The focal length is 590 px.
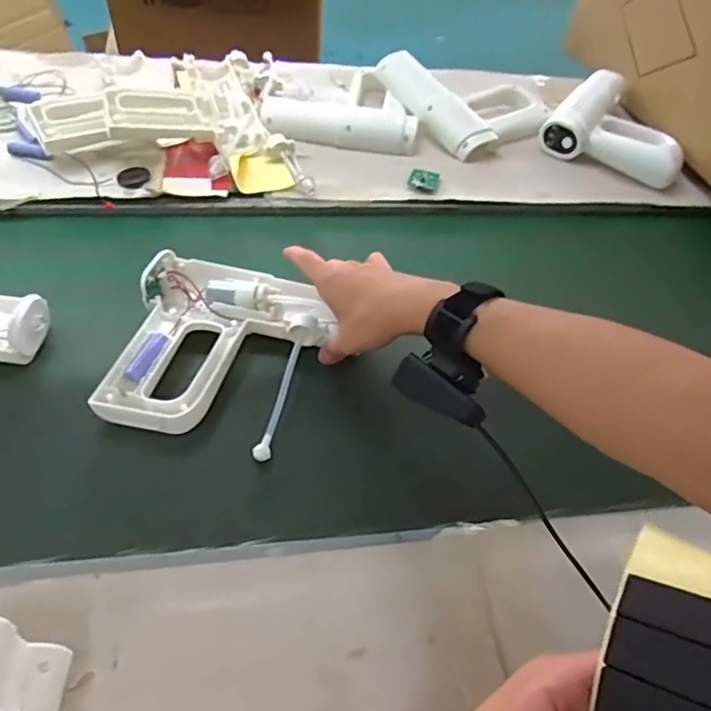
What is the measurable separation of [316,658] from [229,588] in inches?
2.92

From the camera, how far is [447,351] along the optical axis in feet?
1.407

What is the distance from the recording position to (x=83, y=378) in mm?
527

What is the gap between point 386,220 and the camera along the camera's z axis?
0.723 meters

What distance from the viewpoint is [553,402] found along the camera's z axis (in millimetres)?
380

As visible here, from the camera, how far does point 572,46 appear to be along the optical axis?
1045 mm

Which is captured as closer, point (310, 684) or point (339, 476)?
point (310, 684)

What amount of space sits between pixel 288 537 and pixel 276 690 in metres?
0.107

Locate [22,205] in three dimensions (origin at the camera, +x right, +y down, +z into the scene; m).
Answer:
(-0.365, -0.164, 0.650)

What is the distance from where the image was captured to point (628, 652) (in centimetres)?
25.3

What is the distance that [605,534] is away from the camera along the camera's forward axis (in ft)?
1.429

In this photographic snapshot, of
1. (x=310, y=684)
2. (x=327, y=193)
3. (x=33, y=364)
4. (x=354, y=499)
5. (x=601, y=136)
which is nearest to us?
(x=310, y=684)

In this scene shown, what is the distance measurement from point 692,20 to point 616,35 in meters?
0.179

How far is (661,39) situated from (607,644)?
2.753 ft

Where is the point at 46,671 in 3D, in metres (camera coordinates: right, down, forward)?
(-0.181, 0.186, 0.348)

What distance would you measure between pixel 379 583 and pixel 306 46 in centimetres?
129.8

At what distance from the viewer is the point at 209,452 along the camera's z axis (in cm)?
48.6

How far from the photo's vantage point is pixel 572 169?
0.800 metres

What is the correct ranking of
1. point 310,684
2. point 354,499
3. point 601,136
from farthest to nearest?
1. point 601,136
2. point 354,499
3. point 310,684

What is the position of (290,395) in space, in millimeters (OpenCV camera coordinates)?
(-56, 35, 513)

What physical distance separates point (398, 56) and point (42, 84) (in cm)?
47.9

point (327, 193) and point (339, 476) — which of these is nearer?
point (339, 476)

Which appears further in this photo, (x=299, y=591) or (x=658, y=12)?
(x=658, y=12)
